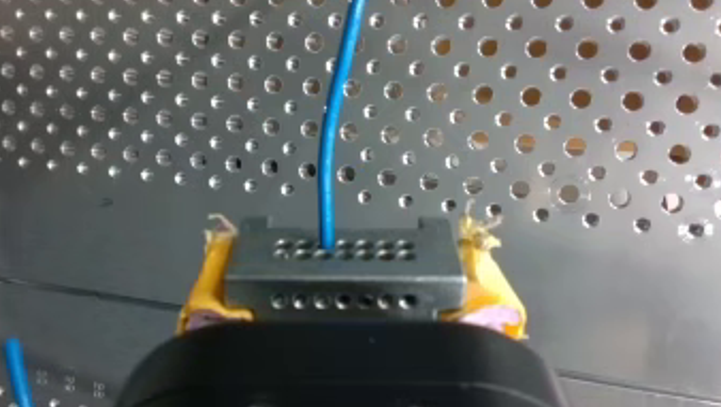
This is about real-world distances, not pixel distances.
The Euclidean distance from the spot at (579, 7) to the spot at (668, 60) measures 1.6 inches.
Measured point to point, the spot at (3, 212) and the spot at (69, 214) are 1.8 inches apart.
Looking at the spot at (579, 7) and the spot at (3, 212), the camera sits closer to the spot at (579, 7).
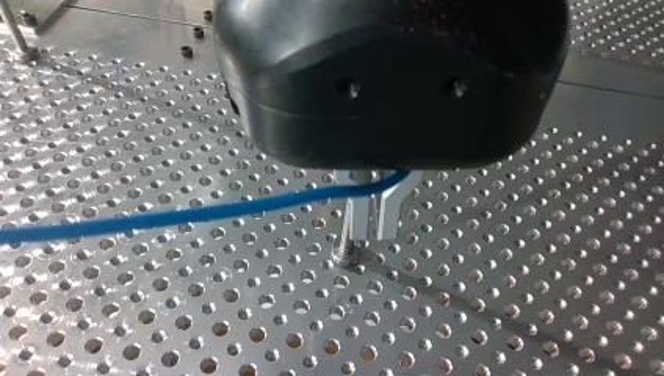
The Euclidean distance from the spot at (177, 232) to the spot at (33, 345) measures 3.6 inches.
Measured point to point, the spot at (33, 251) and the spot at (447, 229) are 9.8 inches apart.
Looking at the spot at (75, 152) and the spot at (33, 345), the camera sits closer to the spot at (33, 345).
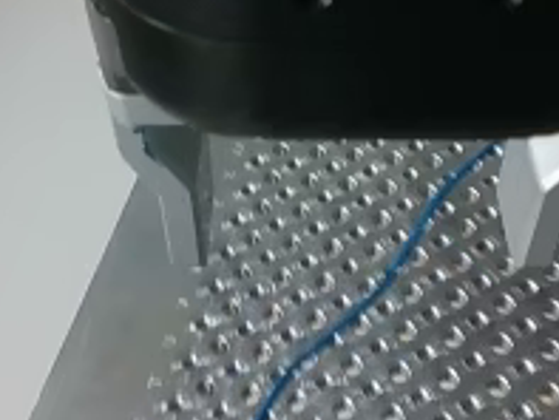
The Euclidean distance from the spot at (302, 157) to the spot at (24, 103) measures 49.5 inches.
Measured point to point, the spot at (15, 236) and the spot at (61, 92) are 13.2 inches apart.
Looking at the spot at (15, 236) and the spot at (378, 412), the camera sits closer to the spot at (378, 412).
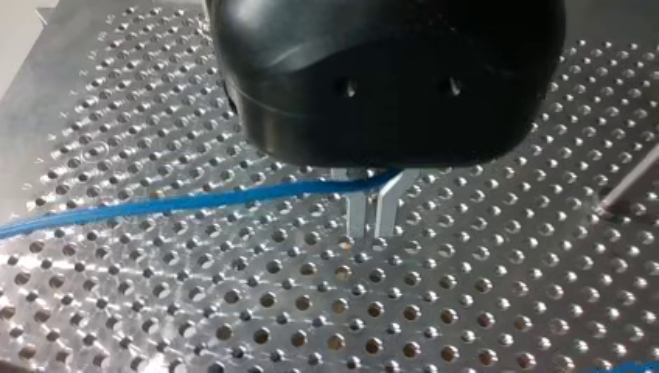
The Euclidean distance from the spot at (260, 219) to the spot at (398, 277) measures 3.5 inches.
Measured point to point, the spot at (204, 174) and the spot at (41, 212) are 3.9 inches apart.
